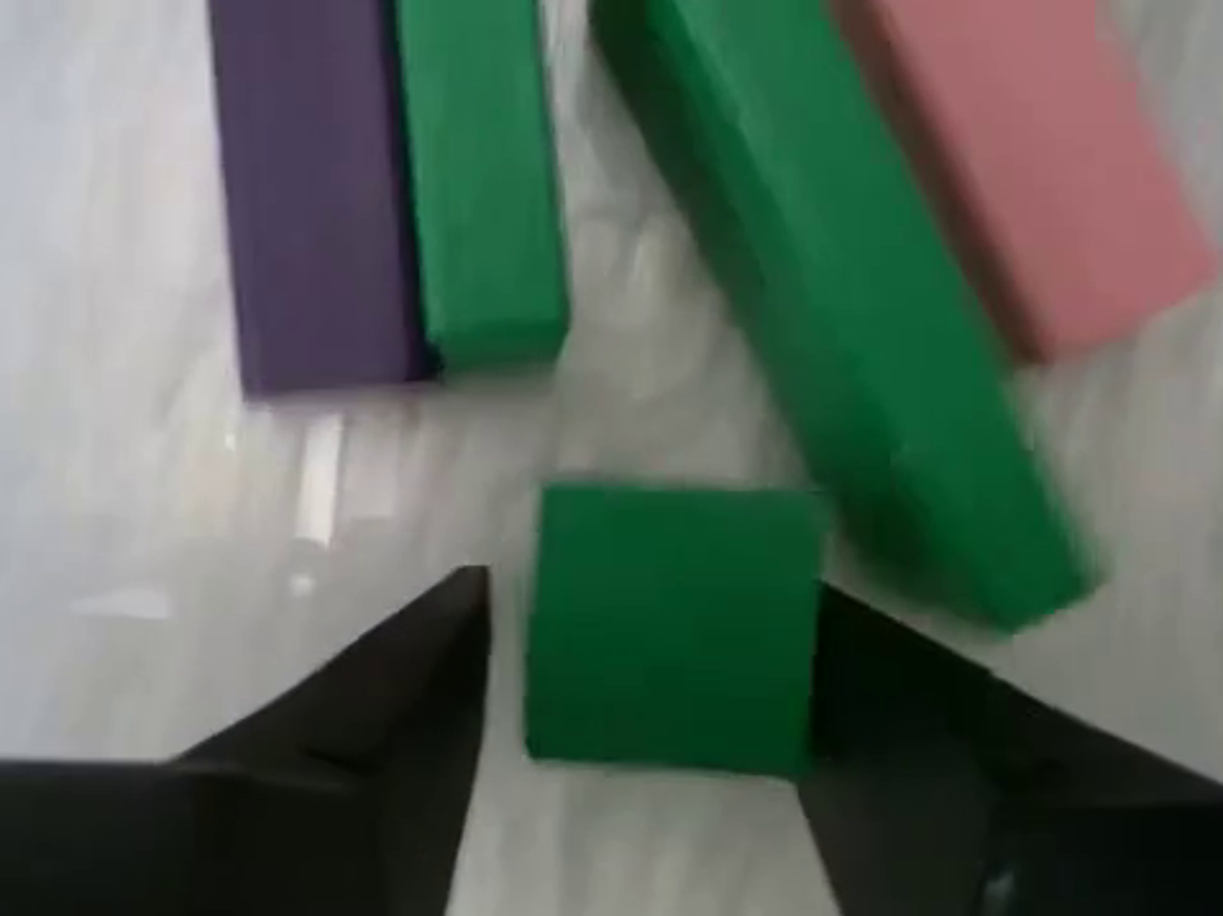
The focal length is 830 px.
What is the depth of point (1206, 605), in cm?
11.7
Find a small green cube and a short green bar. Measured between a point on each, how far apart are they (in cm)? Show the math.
Small green cube: at (671, 628), depth ≈ 7.5 cm
Short green bar: at (479, 177), depth ≈ 8.9 cm
Difference in the image plane ≈ 4.9 cm
Depth difference = 8.9 − 7.5 = 1.4 cm
Distance = √(difference in the image plane² + depth difference²) = √(4.9² + 1.4²) = 5.1 cm
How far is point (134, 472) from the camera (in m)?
0.114
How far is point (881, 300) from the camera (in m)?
0.084
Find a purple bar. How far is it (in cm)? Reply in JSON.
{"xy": [313, 190], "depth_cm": 9.9}
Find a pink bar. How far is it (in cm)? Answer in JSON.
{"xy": [1034, 167], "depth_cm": 10.0}
